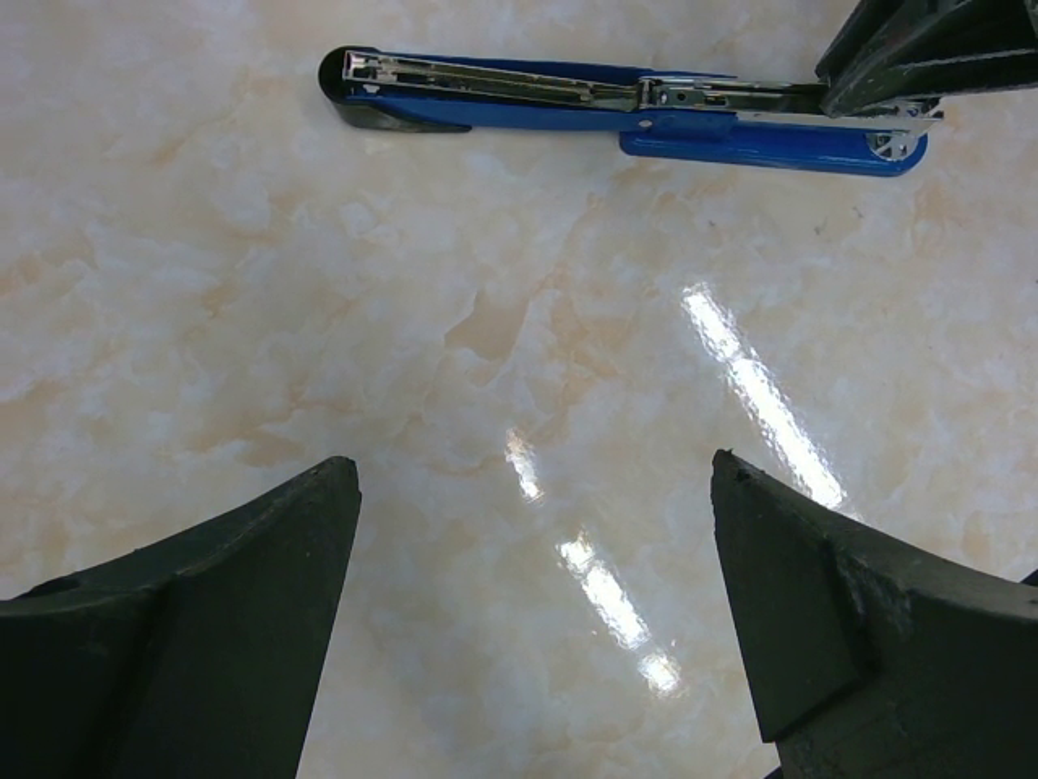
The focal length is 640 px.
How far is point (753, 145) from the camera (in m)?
0.302
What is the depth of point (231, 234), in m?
0.288
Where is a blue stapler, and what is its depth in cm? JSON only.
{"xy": [863, 120], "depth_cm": 28.7}
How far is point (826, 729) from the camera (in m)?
0.088
